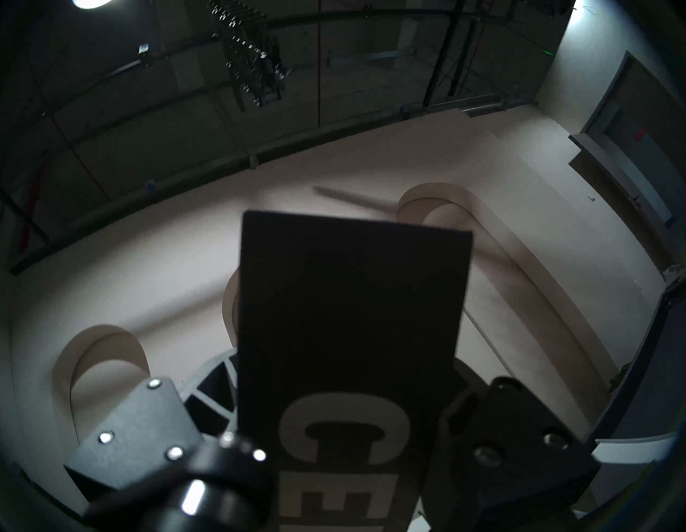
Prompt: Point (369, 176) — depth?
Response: 2099 millimeters

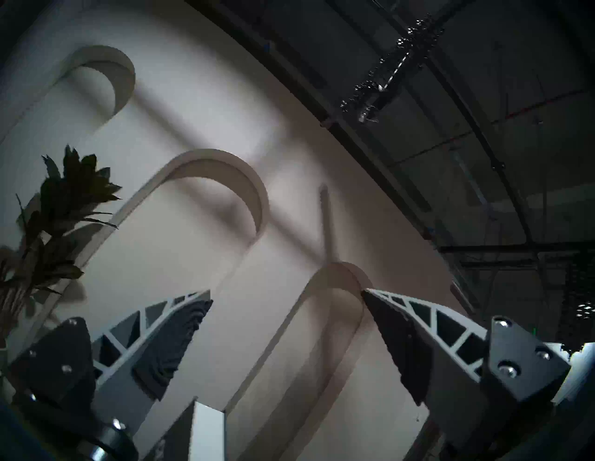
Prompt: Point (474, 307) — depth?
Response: 2923 millimeters

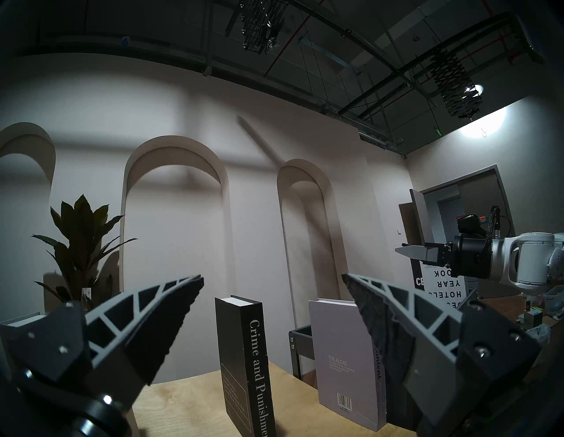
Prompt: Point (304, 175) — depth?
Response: 2596 millimeters

